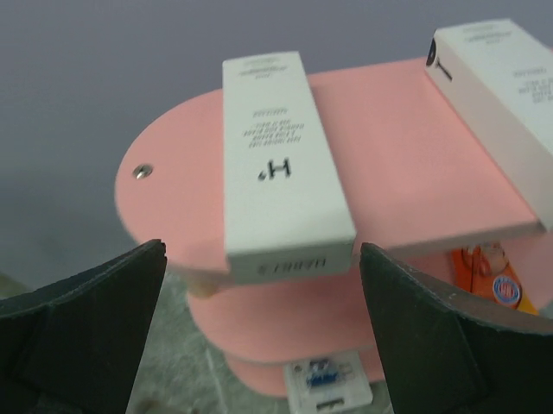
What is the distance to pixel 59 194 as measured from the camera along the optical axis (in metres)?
0.449

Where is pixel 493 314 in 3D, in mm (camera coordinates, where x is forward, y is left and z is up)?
(73, -48, -23)

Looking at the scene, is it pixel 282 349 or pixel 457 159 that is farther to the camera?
pixel 282 349

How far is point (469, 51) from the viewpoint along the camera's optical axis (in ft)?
0.748

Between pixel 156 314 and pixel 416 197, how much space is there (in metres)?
0.478

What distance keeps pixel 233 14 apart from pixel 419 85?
0.203 metres

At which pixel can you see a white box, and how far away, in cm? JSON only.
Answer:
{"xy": [281, 165], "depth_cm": 17.3}

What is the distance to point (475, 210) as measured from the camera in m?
0.184

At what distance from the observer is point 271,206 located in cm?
15.7

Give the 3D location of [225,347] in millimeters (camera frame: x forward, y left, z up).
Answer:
(311, 45, -127)

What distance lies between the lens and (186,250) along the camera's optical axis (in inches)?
7.17

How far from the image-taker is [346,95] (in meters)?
0.260

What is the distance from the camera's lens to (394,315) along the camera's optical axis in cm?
10.6

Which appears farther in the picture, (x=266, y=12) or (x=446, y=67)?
(x=266, y=12)

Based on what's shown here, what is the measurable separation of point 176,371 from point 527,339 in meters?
0.519

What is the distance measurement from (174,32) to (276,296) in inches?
11.26

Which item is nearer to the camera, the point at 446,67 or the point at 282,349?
the point at 446,67

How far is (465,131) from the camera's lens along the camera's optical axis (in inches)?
8.90
